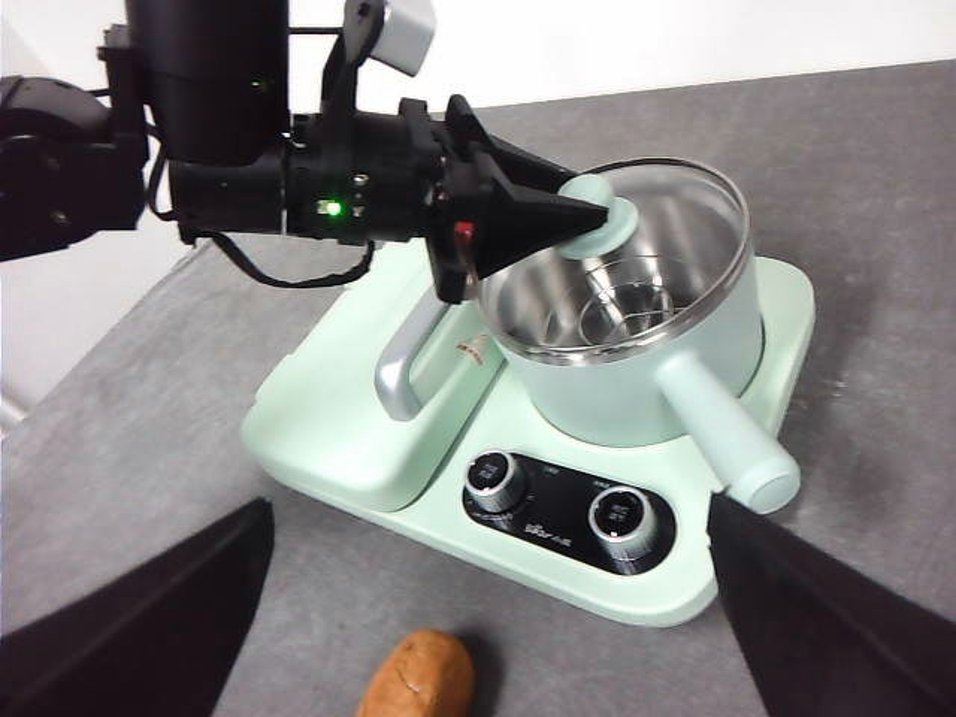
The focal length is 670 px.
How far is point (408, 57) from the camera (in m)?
0.29
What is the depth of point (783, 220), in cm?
54.6
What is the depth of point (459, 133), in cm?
35.2
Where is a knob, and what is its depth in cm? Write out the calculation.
Pixel: (622, 519)
Edge pixels: (606, 491), (642, 554)
Size in pixels = √((642 - 606)² + (554 - 491)²) = 73 px
True size ≈ 3.7 cm
Depth = focal length × true size / size in pixels = 670 × 3.7 / 73 = 34.0 cm
